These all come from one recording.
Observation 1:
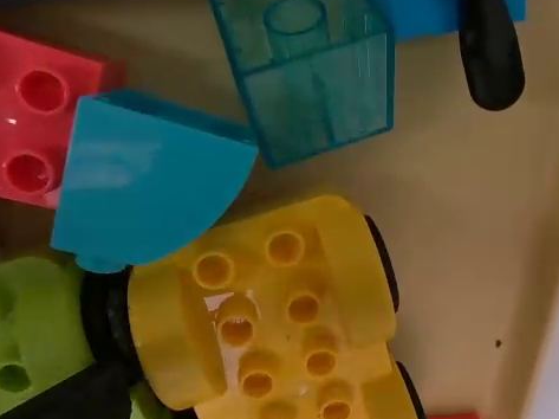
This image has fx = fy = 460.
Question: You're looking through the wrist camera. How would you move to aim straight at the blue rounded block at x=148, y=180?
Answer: left by 4.0 centimetres, then up by 3.9 centimetres

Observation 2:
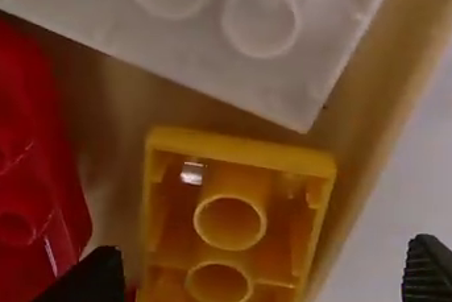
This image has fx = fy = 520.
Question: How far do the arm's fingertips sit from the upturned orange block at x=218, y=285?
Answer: 1.6 centimetres

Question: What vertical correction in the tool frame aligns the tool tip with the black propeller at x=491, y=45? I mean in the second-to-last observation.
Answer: up by 6.2 centimetres

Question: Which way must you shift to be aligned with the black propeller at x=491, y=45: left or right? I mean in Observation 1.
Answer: right

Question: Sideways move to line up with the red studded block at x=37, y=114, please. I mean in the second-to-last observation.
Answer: left by 6.3 centimetres

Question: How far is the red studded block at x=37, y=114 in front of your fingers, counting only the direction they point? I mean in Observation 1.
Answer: 2.1 centimetres

